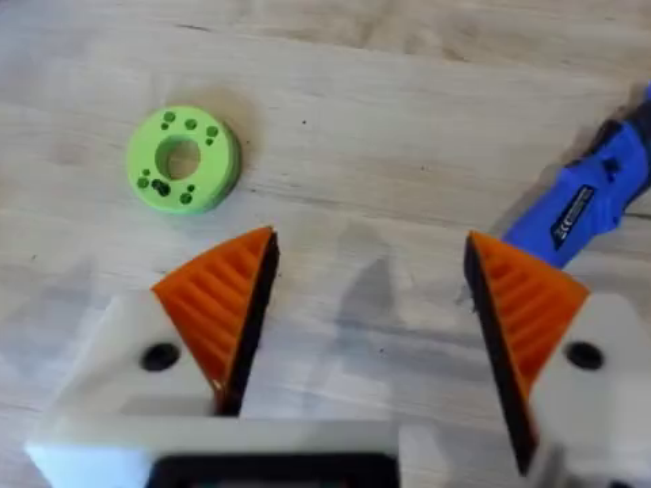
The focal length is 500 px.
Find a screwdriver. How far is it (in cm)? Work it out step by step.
Position in the image: (606, 183)
Edges: (586, 153), (637, 198)
Apparent size = sqrt((637 - 586)^2 + (198 - 153)^2) = 68 px
True size: about 4.7 cm
Distance = focal length * true size / apparent size = 500 * 4.7 / 68 = 34.6 cm
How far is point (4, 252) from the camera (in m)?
0.42
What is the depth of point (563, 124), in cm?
39.1
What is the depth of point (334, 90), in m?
0.41
